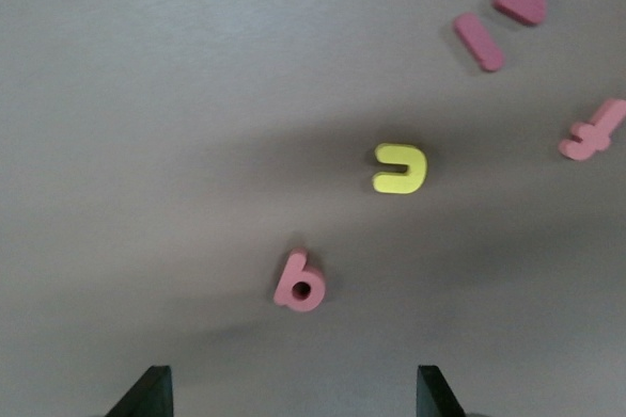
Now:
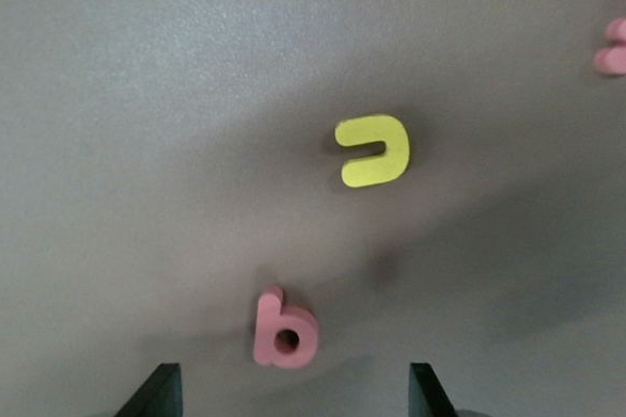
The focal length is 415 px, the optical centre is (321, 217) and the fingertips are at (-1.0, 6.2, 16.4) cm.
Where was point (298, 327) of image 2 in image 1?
[313, 283]
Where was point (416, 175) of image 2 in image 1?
[425, 193]
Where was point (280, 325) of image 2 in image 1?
[300, 278]
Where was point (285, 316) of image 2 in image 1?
[305, 272]
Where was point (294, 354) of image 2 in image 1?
[304, 301]
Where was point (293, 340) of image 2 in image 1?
[304, 290]
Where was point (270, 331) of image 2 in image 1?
[291, 281]
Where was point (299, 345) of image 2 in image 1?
[310, 295]
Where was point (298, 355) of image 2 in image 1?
[307, 302]
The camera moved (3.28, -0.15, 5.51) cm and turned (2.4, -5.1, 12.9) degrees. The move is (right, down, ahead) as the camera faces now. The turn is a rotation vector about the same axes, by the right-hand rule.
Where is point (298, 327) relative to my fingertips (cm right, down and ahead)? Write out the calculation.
Match in image 1: (313, 283)
Lens distortion: small
Corrected for the turn = (313, 283) rotated by (-2.4, 5.1, -12.9) degrees = (367, 297)
Disparity in x = 367 - 298 = 69 px
Pixels from centre = 367 - 321 = 46 px
Depth = (focal length * move right - pixels from centre * move ahead) / disparity = (415 * 3.28 - 46 * 5.51) / 69 = (1361.2 - 253.46) / 69 = 1107.74 / 69 = 16.1 cm
Right of the camera = (x - centre x) * depth / focal length = (298 - 321) * 16.1 / 415 = -0.9 cm
Down from the camera = (y - centre y) * depth / focal length = (327 - 217) * 16.1 / 415 = 4.3 cm
Offset = (right, down, depth) - fingertips = (-0.9, 4.3, 16.1) - (-1.0, 6.2, 16.4) = (0.1, -1.9, -0.3) cm
Between the fingers? no
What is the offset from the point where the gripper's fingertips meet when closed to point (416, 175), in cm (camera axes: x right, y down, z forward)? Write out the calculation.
Match in image 1: (425, 193)
Lens distortion: small
Corrected for the turn = (425, 193) rotated by (-2.4, 5.1, -12.9) degrees = (458, 183)
Disparity in x = 458 - 416 = 42 px
Pixels from centre = 458 - 321 = 137 px
Depth = (focal length * move right - pixels from centre * move ahead) / disparity = (415 * 3.28 - 137 * 5.51) / 42 = (1361.2 - 754.87) / 42 = 606.33 / 42 = 14.4 cm
Right of the camera = (x - centre x) * depth / focal length = (416 - 321) * 14.4 / 415 = 3.3 cm
Down from the camera = (y - centre y) * depth / focal length = (175 - 217) * 14.4 / 415 = -1.5 cm
Offset = (right, down, depth) - fingertips = (3.3, -1.5, 14.4) - (-1.0, 6.2, 16.4) = (4.3, -7.7, -2.0) cm
Between the fingers? no
